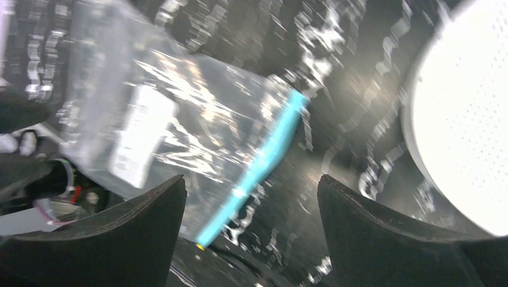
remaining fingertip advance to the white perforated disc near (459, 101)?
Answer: 58 millimeters
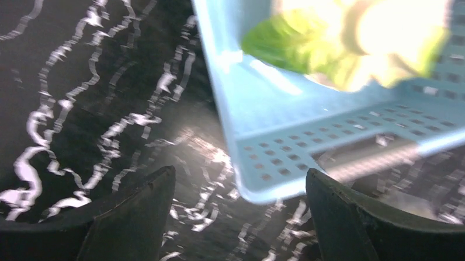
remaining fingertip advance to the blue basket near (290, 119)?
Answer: 94 millimeters
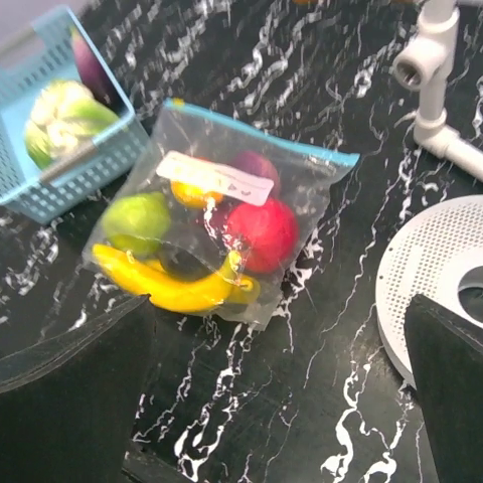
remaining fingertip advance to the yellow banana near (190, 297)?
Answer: 166 millimeters
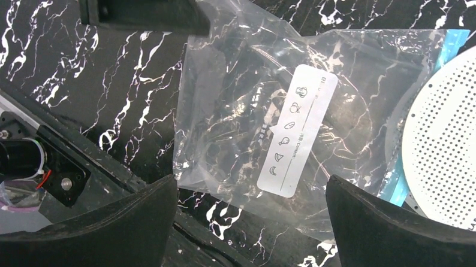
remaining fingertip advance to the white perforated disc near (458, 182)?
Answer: 39 millimeters
